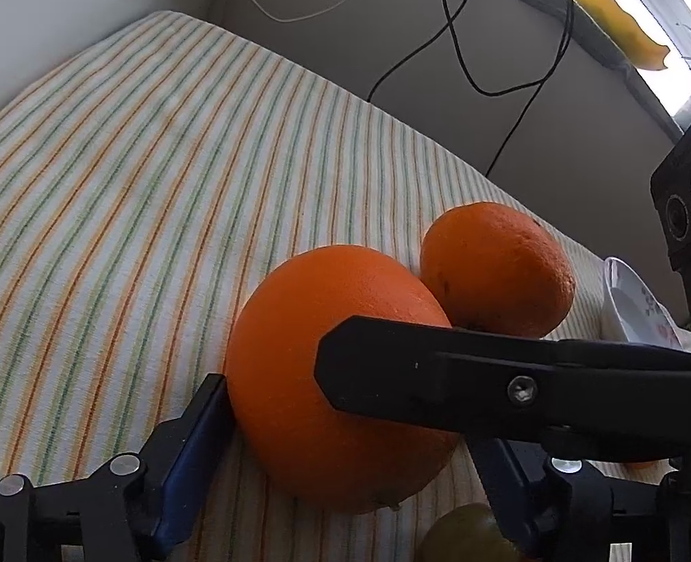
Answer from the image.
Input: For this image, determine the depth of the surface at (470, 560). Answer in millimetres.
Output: 104 millimetres
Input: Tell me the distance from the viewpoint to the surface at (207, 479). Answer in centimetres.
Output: 9.1 centimetres
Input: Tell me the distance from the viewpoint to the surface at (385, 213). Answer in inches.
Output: 8.9 inches
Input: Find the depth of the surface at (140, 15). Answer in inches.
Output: 9.1 inches
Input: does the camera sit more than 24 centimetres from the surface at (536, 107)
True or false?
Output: true
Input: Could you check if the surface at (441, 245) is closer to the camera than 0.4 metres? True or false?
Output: true
